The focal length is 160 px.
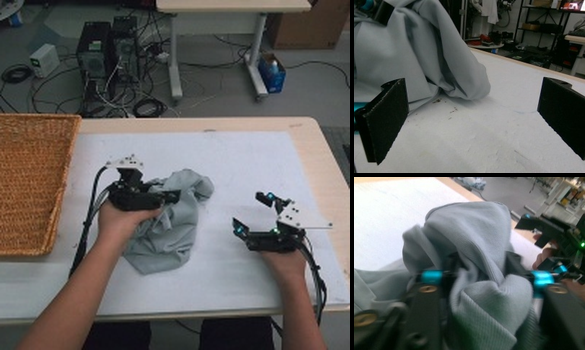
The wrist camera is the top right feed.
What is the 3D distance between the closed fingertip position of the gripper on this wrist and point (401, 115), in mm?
48

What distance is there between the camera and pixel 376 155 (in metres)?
0.06

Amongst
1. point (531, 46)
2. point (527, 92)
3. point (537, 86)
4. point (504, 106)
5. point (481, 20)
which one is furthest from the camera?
point (531, 46)

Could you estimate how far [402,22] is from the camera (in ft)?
0.59

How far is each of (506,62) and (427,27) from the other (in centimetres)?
27.0

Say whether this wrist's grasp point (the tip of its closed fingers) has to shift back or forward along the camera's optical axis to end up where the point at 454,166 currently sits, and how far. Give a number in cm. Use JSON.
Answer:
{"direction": "forward", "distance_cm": 3.1}

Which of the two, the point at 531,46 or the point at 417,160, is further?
the point at 531,46

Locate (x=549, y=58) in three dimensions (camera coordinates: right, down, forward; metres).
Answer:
(0.834, -0.293, 1.708)

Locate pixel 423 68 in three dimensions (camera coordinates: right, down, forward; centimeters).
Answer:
(-6.3, -2.4, 21.1)

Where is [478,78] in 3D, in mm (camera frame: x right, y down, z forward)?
(12, -11, 216)

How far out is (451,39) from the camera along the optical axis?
0.629 ft

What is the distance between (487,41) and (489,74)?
2.50 m

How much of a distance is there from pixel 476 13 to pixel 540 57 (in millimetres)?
1500

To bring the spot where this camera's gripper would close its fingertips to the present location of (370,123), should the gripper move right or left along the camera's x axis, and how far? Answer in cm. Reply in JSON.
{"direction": "left", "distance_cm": 4.0}

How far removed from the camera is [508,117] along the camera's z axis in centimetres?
21.7

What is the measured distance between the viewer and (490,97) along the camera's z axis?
26.0 centimetres

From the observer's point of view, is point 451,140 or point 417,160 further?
point 451,140

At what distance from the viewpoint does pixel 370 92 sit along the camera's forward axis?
0.633ft

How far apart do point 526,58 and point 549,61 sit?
299mm

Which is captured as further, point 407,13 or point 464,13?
point 464,13

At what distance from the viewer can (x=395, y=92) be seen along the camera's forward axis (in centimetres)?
8.5

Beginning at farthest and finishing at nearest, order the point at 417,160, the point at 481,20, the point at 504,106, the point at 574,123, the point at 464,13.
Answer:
the point at 481,20, the point at 464,13, the point at 504,106, the point at 417,160, the point at 574,123

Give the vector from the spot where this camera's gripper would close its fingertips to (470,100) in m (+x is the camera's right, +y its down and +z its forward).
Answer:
(0.001, 0.015, 0.133)

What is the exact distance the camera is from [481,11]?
8.386ft

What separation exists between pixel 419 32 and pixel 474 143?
0.15 meters

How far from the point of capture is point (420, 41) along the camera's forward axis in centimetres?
19.5

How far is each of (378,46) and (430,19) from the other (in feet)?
0.23
